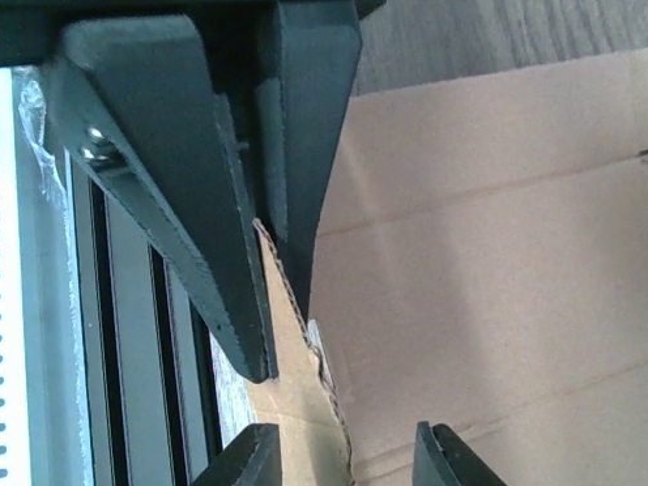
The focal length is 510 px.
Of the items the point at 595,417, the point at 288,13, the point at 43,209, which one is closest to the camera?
the point at 288,13

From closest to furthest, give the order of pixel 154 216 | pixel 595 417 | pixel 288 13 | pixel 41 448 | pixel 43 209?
pixel 288 13, pixel 154 216, pixel 595 417, pixel 41 448, pixel 43 209

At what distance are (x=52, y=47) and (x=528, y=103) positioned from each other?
241 mm

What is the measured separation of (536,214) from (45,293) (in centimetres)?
25.7

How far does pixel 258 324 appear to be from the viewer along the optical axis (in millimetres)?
110

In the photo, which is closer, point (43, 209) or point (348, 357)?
point (348, 357)

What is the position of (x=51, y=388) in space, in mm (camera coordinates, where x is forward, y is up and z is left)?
(256, -74, 138)

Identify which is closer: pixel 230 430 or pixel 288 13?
pixel 288 13

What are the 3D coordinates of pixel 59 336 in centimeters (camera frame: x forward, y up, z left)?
(26.2, -4.8, 13.6)

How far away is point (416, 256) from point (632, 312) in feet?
0.353

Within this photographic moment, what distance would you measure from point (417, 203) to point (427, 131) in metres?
0.040

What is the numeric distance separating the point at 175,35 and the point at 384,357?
187 millimetres

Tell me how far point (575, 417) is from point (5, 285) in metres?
0.295

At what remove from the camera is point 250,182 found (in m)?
0.111

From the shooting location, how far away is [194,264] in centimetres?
11.9

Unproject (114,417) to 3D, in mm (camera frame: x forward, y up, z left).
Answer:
(252, -87, 104)

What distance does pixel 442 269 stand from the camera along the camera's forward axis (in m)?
0.251

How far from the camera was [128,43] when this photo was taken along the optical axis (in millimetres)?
80

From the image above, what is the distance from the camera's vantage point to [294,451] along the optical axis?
12.0cm

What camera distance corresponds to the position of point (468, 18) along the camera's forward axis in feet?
0.929

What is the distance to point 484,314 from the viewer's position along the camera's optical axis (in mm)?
245

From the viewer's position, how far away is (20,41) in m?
0.082

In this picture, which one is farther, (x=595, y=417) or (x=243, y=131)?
(x=595, y=417)
